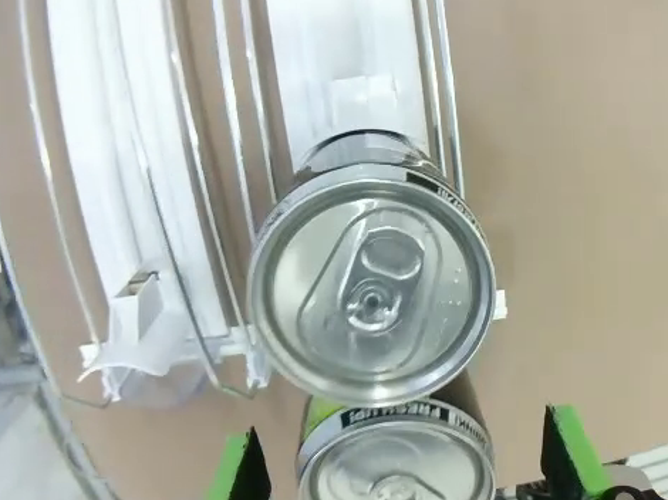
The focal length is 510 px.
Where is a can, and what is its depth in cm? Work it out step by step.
Pixel: (371, 289)
Opposite edges: (274, 210), (477, 345)
Apparent size = sqrt((477 - 274)**2 + (345 - 210)**2) = 244 px
Physical size ~ 5.5 cm
Distance from the camera = focal length * physical size / apparent size = 510 * 5.5 / 244 = 11.5 cm
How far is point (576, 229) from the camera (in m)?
0.263
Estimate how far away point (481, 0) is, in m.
0.215
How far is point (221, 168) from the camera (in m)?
0.238
